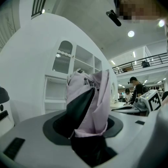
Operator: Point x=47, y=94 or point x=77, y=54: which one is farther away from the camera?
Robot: Point x=77, y=54
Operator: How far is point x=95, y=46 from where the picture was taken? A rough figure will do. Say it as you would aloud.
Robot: One hundred fifty-four centimetres
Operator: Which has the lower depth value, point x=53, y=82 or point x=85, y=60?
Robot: Point x=53, y=82
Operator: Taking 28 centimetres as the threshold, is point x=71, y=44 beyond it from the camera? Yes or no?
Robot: Yes
